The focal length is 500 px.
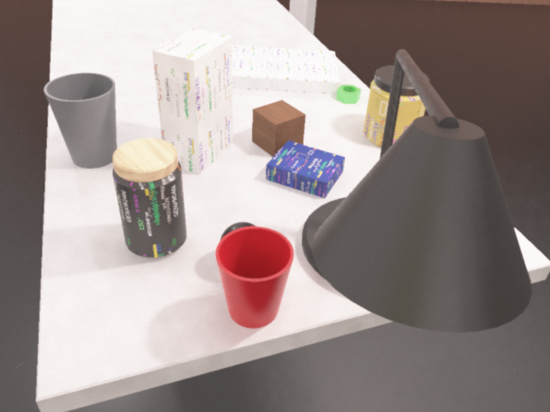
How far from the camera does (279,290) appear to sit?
46.9cm

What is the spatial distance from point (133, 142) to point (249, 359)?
25.4 centimetres

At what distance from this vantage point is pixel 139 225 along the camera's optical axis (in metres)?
0.534

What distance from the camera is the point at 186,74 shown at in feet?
2.002

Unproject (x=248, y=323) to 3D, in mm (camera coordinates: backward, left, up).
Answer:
(-494, 25, -115)

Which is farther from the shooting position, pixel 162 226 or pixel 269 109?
pixel 269 109

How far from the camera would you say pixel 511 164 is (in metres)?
2.028

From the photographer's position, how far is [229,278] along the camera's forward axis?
451 mm

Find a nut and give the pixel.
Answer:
(348,94)

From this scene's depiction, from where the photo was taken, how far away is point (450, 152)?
0.264 metres

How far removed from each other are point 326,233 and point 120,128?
0.561 meters

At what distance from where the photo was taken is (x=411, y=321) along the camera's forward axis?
265 millimetres

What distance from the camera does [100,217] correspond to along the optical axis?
24.43 inches

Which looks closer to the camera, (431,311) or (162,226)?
(431,311)

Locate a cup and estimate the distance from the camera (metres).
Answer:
(85,117), 0.641 metres

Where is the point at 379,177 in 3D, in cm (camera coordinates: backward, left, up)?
(-28.9, -6.1, 1.7)

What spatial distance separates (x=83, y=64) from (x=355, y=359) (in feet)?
3.054

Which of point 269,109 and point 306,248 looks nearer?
point 306,248

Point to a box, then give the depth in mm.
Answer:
(305, 169), 674 mm

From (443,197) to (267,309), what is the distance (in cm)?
25.8

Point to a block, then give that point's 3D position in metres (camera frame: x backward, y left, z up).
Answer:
(277, 126), at (-0.708, -0.003, 0.113)
